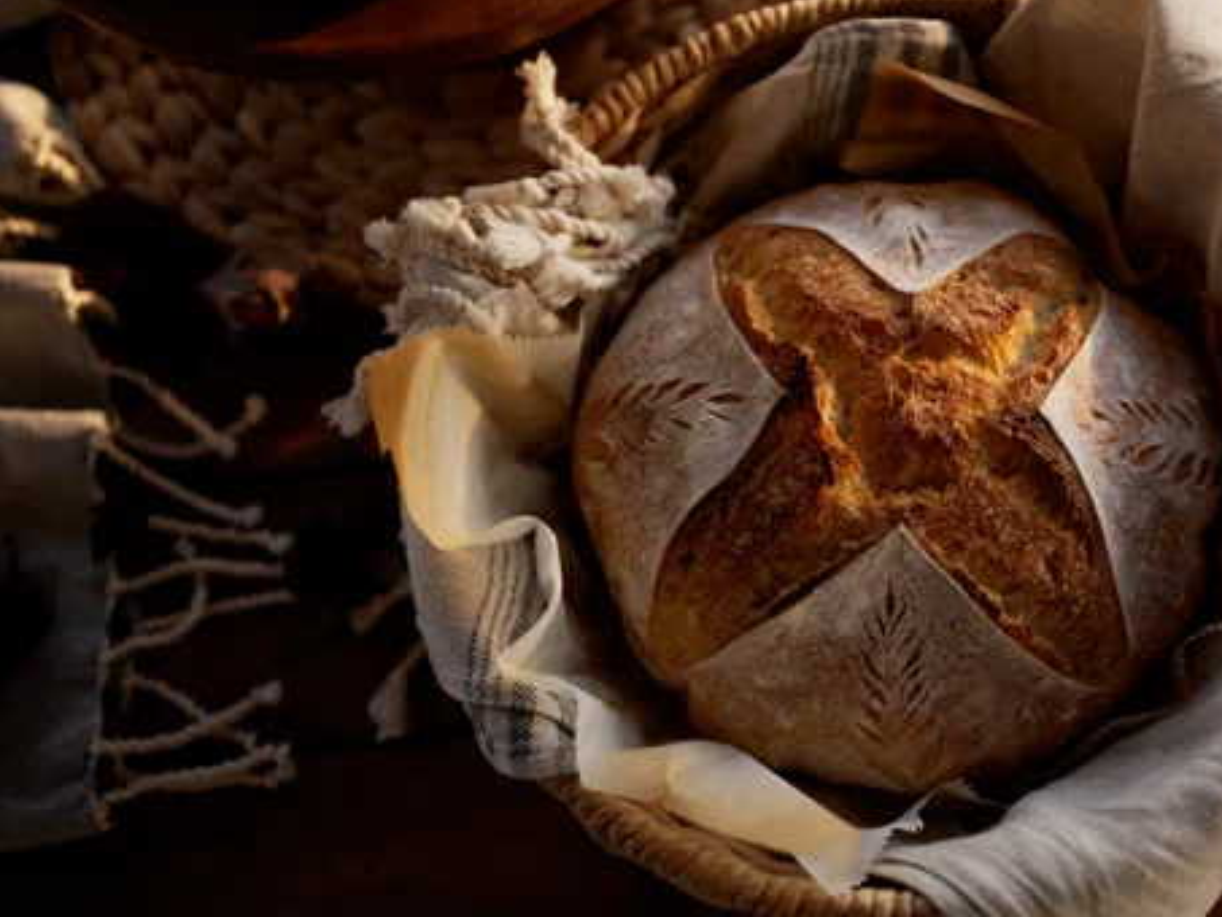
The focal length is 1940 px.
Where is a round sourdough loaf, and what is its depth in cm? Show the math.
Location: (894, 486)
Edges: (581, 416), (1201, 551)
Size in the image = sqrt((1201 - 581)^2 + (551 - 416)^2) = 635 px
Physical size ≈ 21.4 cm
Distance from the camera = focal length * physical size / size in the image = 1940 * 21.4 / 635 = 65.4 cm
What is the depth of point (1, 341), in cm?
75.6
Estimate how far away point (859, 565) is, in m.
0.64
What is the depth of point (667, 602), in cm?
65.3
